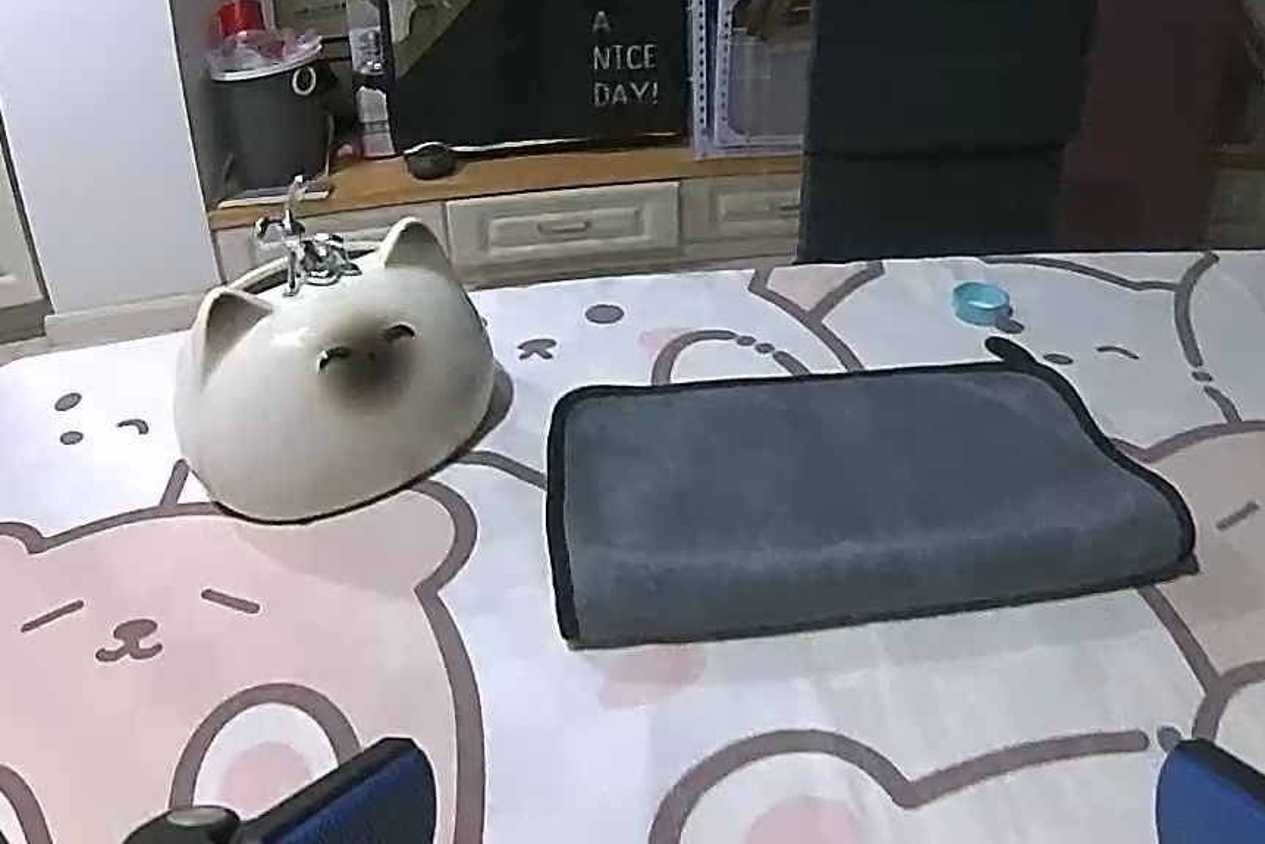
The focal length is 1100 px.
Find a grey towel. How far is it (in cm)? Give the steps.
Location: (851, 504)
Edge pixels: (546, 526), (1133, 460)
Size in pixels = sqrt((1133 - 546)^2 + (526 - 460)^2) = 591 px
Actual size: about 30.2 cm
Depth = focal length * actual size / size in pixels = 1100 * 30.2 / 591 = 56.2 cm
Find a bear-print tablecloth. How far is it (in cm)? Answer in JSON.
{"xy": [213, 643], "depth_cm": 45.3}
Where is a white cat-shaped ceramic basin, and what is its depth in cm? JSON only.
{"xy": [338, 394], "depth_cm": 49.6}
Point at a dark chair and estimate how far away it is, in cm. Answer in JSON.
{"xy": [947, 100], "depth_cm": 131.3}
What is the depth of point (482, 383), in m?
0.575
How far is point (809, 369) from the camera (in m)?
0.648
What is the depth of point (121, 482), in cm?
53.6
